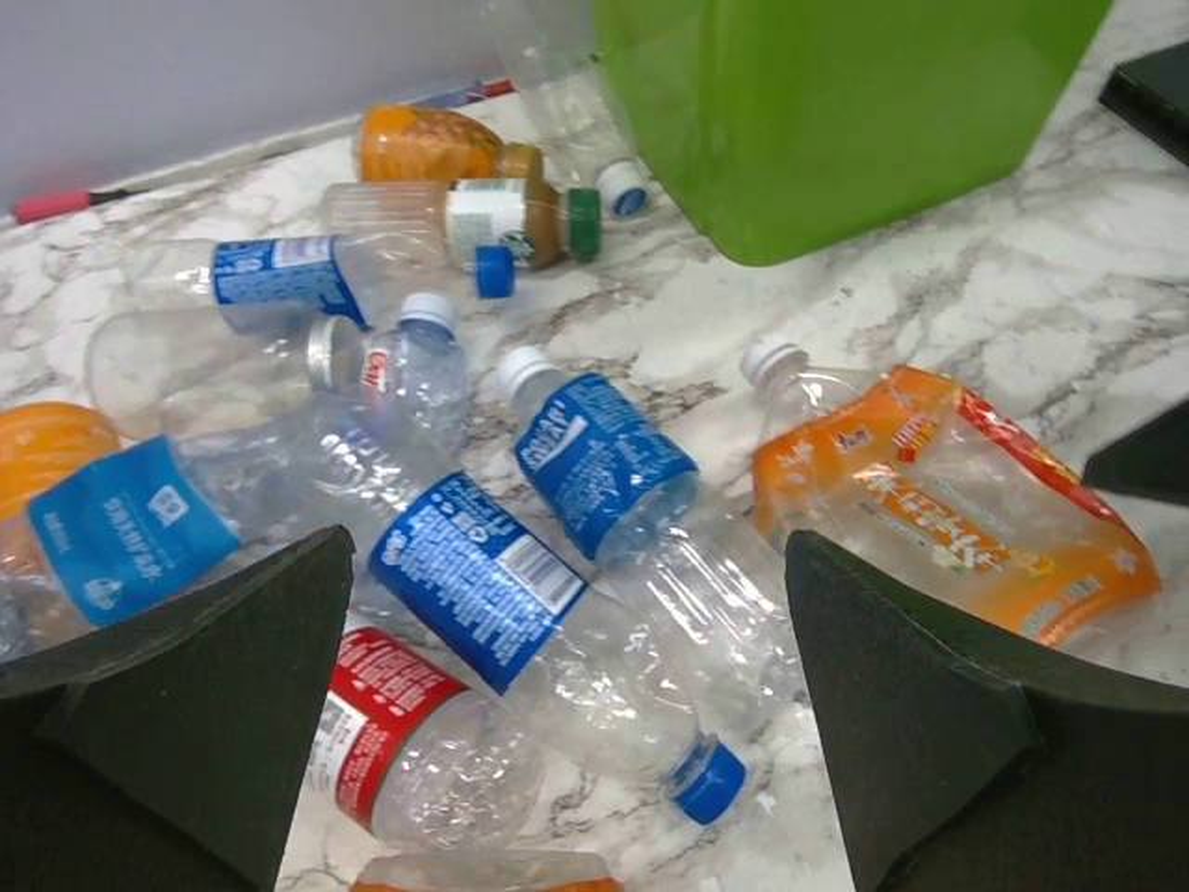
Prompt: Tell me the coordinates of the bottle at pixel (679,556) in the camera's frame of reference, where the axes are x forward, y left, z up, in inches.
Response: 12.6, -1.4, -1.7

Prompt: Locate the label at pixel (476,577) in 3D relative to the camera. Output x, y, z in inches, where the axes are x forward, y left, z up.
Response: 11.1, 1.9, -1.9

